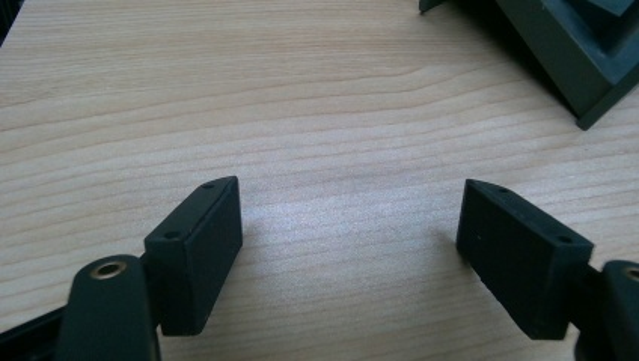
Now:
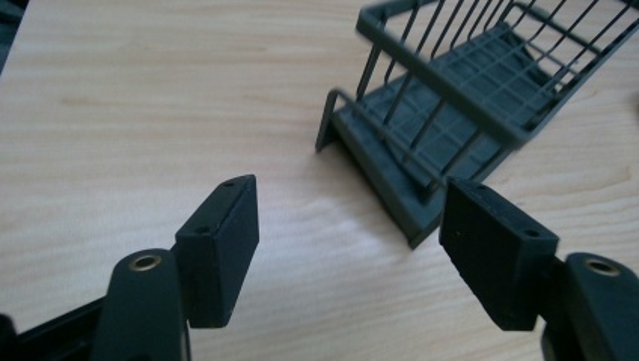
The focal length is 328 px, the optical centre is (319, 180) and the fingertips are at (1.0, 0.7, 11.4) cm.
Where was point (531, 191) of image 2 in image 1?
out of view
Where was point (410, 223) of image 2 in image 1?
[591, 77]
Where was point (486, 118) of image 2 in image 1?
out of view
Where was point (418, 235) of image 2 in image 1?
[598, 102]
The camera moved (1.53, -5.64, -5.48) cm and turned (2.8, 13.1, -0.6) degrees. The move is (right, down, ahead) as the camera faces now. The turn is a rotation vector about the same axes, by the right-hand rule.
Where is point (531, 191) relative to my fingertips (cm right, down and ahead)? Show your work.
In image 1: out of view, so can't triangulate
Depth ≈ 25.3 cm
Right of the camera ≈ 16.5 cm
Down from the camera ≈ 0.9 cm
Offset = (right, down, depth) - fingertips = (16.5, 0.9, 25.3) - (1.0, 0.7, 11.4) = (15.5, 0.2, 13.9) cm
If I closed now, would that point be between the fingertips? no
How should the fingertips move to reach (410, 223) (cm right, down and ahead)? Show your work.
In image 1: (591, 77)
Lens distortion: small
Corrected for the turn = (591, 77) rotated by (-2.8, -13.1, 0.6) degrees = (481, 109)
Parallax in y = 109 - 223 = -114 px
Pixels from centre = 109 - 180 = -71 px
Depth = (focal length · move down - pixels from centre · move ahead) / parallax = (328 · (-5.64) - (-71) · (-5.48)) / (-114) = (-1849.92 - 389.08) / (-114) = -2239 / (-114) = 19.6 cm
Right of the camera = (x - centre x) · depth / focal length = (410 - 319) · 19.6 / 328 = 5.4 cm
Down from the camera = (y - centre y) · depth / focal length = (223 - 180) · 19.6 / 328 = 2.6 cm
Offset = (right, down, depth) - fingertips = (5.4, 2.6, 19.6) - (1.0, 0.7, 11.4) = (4.4, 1.9, 8.2) cm
If I closed now, would that point be between the fingertips? no
